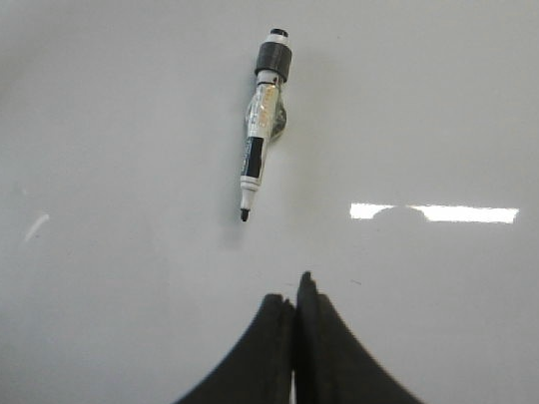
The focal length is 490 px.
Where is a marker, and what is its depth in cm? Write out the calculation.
Pixel: (265, 112)
Endpoints: (260, 185), (273, 29)
Size in the image = √((273 − 260)² + (185 − 29)²) = 157 px
Physical size ≈ 10.9 cm
Depth = focal length × physical size ÷ size in the image = 490 × 10.9 ÷ 157 = 34.0 cm
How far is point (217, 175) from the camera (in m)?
0.362
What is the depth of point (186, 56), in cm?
36.8
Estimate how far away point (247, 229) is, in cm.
35.8
